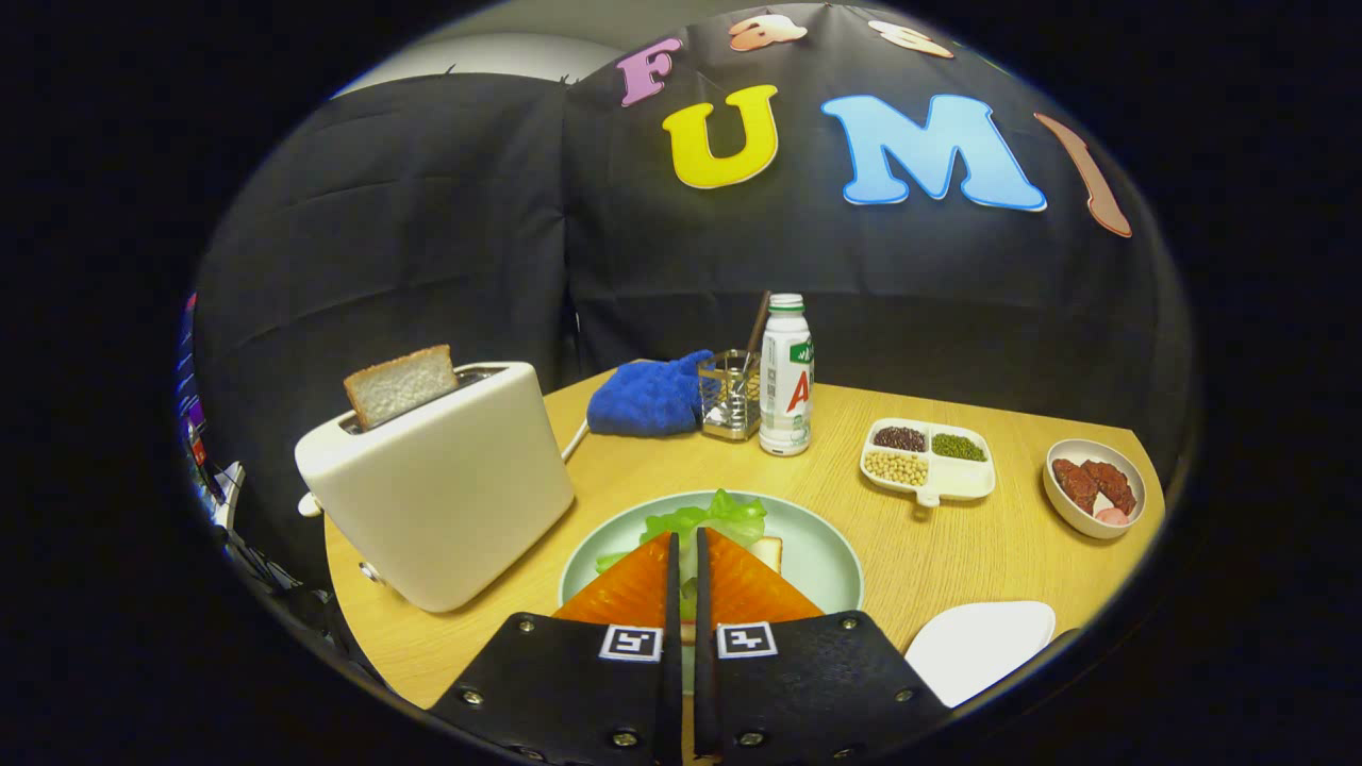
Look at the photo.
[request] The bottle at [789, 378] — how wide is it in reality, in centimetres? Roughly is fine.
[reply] 6 centimetres.
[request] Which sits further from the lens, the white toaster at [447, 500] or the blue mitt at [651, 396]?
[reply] The blue mitt.
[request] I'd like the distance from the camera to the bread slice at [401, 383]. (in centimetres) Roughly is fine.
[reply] 20 centimetres.
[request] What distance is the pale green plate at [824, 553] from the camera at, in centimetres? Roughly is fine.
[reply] 22 centimetres.
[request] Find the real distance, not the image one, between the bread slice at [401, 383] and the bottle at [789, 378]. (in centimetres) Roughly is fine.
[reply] 37 centimetres.
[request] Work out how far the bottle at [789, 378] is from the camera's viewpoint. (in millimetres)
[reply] 364 millimetres.
